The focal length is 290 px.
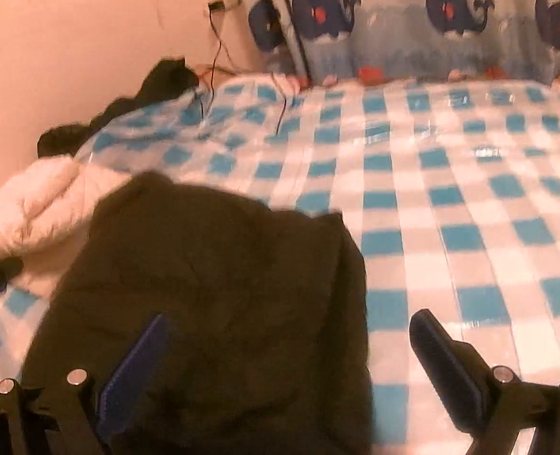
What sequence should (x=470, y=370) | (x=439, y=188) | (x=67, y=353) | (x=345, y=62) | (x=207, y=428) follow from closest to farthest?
(x=470, y=370), (x=207, y=428), (x=67, y=353), (x=439, y=188), (x=345, y=62)

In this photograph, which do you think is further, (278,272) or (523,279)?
(523,279)

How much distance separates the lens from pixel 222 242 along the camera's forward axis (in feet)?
0.747

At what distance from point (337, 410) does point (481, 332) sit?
0.561ft

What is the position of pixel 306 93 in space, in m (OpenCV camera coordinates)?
(0.076, -0.395, 0.806)

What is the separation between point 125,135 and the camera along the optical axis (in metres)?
0.614

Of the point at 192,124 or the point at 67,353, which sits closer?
the point at 67,353

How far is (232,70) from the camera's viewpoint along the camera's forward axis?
105.0 centimetres

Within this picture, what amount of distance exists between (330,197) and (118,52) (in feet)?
3.198

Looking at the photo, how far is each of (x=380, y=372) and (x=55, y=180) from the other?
23.08 inches

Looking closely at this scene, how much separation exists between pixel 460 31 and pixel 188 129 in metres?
0.933

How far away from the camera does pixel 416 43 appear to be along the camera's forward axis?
76.0cm

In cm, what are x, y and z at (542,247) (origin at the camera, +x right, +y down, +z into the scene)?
(33.7, 2.4, 26.7)

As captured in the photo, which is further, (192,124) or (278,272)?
(192,124)

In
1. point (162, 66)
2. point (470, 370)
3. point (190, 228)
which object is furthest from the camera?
point (162, 66)

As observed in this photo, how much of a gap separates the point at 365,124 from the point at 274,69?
21.84 inches

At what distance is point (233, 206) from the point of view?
10.37 inches

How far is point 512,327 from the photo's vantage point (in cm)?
21.2

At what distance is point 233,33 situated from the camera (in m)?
0.984

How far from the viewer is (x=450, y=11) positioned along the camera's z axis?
0.652m

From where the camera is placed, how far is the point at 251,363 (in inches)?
6.05

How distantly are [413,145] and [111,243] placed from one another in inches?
21.76

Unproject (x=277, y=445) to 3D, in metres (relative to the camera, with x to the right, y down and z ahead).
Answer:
(-0.002, 0.115, 0.125)
